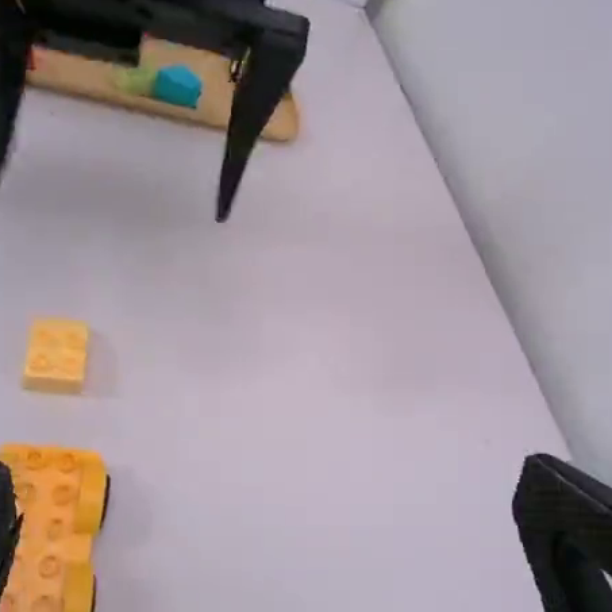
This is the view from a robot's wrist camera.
You point straight at the teal block at pixel [177, 88] after moving 8.1 cm left and 3.2 cm up.
The along-axis distance from the fingertips to the teal block at pixel [177, 88] works out to 43.5 cm.
